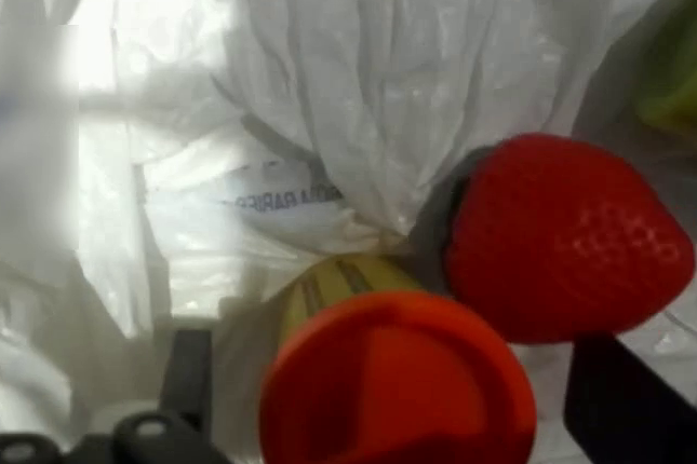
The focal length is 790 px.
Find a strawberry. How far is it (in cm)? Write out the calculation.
Position in the image: (572, 250)
Edge pixels: (478, 167), (637, 325)
Span in pixels = √((637 − 478)² + (325 − 167)²) = 224 px
Actual span ≈ 4.4 cm
Depth = focal length × actual span / span in pixels = 790 × 4.4 / 224 = 15.5 cm
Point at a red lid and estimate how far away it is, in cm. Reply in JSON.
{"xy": [399, 407], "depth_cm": 14.8}
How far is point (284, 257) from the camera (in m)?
0.187
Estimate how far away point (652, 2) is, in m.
0.172
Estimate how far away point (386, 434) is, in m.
0.149
